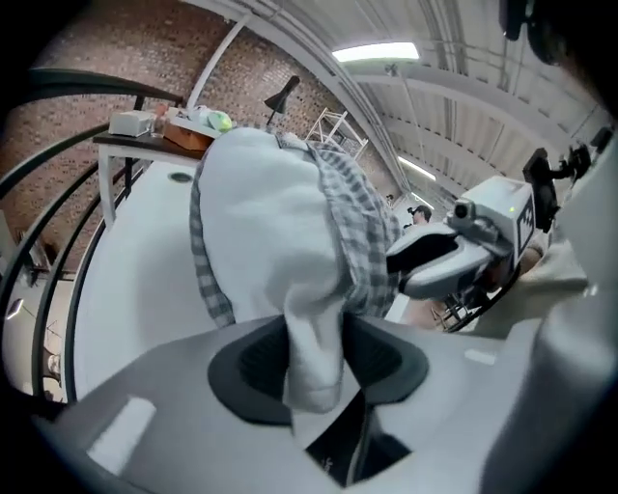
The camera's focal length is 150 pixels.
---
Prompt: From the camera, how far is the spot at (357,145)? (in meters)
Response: about 3.16 meters

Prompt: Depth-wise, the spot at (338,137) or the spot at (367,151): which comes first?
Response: the spot at (338,137)

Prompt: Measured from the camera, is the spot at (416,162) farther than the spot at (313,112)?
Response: yes

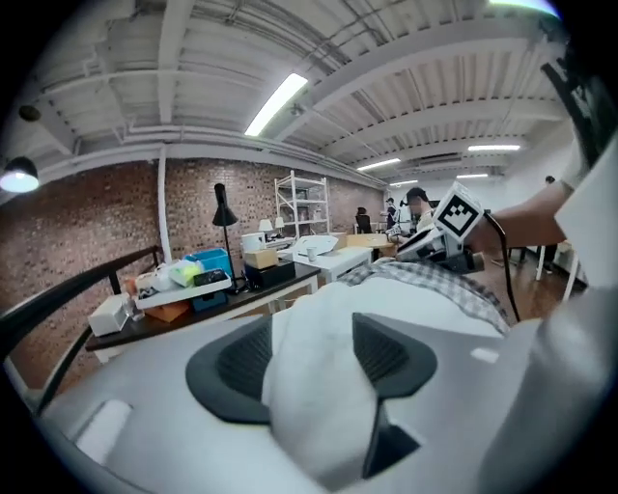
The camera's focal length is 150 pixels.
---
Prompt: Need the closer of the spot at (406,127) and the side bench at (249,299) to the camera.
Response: the side bench at (249,299)

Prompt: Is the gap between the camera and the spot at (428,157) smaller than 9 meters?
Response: yes

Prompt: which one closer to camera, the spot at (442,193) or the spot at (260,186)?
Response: the spot at (260,186)

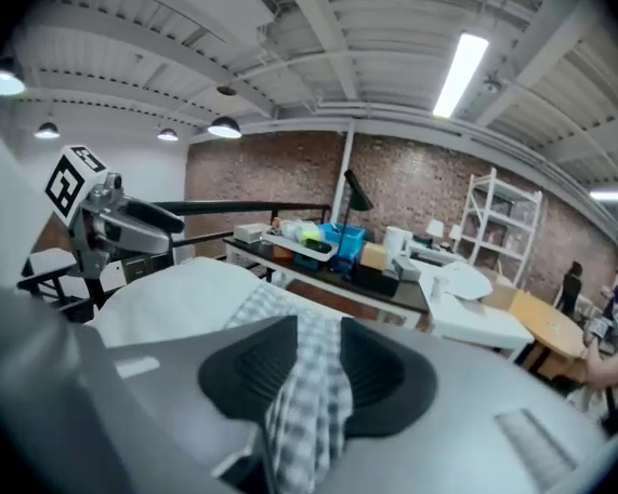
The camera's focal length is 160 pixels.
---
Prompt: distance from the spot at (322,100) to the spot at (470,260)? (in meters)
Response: about 3.49 meters

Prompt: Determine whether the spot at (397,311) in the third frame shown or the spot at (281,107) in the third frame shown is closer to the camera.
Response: the spot at (397,311) in the third frame shown

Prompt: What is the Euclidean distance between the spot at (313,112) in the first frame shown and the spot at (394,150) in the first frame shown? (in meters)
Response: about 2.60 meters

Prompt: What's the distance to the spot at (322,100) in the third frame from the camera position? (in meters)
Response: about 2.33 meters

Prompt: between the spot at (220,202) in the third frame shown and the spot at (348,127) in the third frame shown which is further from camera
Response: the spot at (348,127) in the third frame shown

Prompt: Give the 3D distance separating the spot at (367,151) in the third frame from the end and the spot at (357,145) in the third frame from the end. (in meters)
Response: about 0.76 meters

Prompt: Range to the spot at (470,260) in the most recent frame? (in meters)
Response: about 1.55 meters

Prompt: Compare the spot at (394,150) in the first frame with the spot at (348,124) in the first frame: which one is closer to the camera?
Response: the spot at (348,124) in the first frame

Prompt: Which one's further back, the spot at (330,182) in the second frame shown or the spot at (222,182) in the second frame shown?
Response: the spot at (330,182) in the second frame shown

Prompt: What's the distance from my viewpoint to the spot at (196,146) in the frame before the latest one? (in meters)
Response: about 1.86 meters

